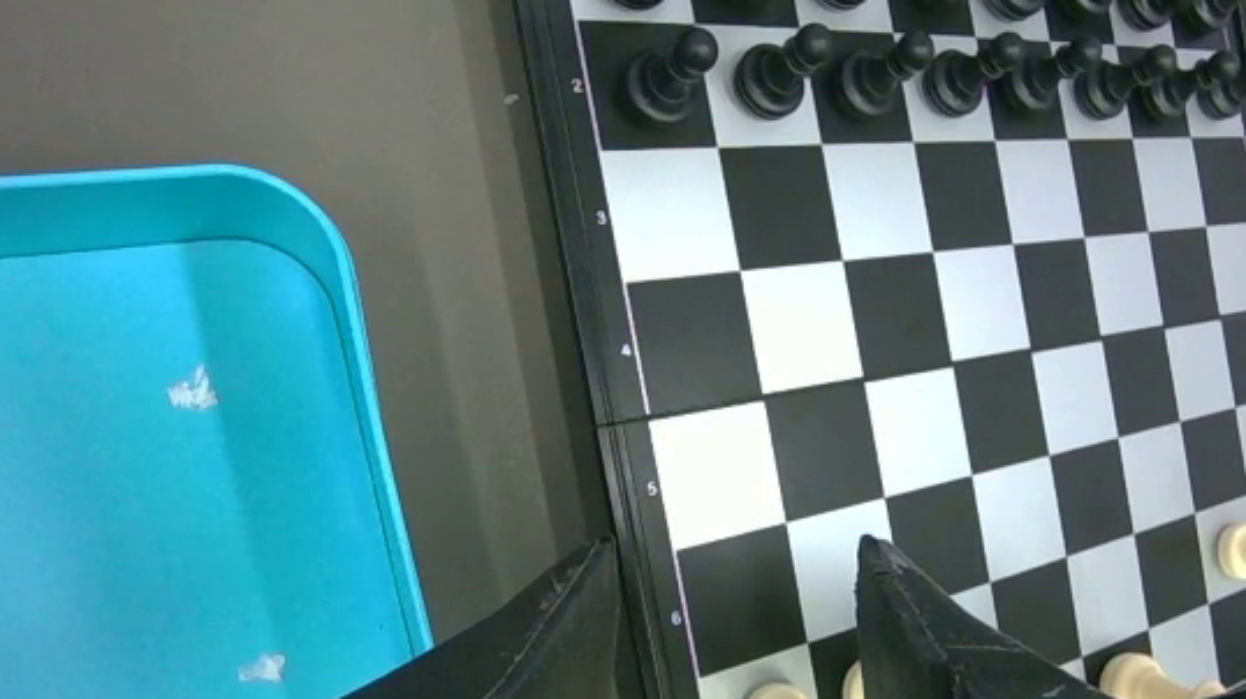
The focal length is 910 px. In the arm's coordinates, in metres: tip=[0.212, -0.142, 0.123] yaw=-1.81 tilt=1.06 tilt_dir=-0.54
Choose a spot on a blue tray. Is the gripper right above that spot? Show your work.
Blue tray: at (186, 424)
Spot straight below the gripper: (567, 559)
Error right in the picture ≈ -0.087 m
Error up in the picture ≈ 0.031 m
Picture right, in the arm's axes = (cos(yaw), sin(yaw)) = (cos(-1.81), sin(-1.81)) = (-0.237, -0.972)
Picture up, in the arm's axes = (-sin(yaw), cos(yaw)) = (0.972, -0.237)
Move = error right × picture right + error up × picture up = -0.087 × (-0.237, -0.972) + 0.031 × (0.972, -0.237) = (0.051, 0.077) m
New position = tip + move = (0.212, -0.142) + (0.051, 0.077) = (0.263, -0.065) m
Length of the move = √(0.051² + 0.077²) = 0.092 m
Lined up (within 0.02 m)? 0.092 ≥ 0.02, so no
